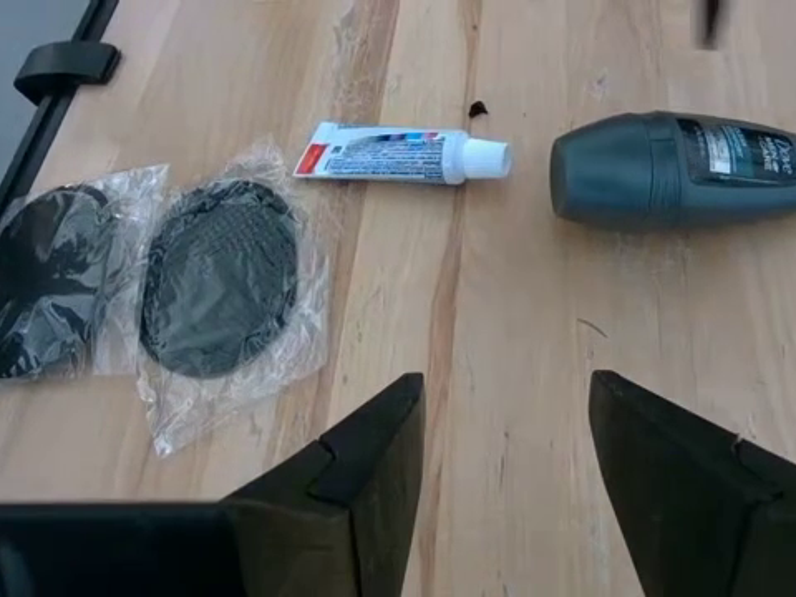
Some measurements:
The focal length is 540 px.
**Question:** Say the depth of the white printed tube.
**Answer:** 24.1 centimetres

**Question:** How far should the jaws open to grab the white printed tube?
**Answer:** 2.6 centimetres

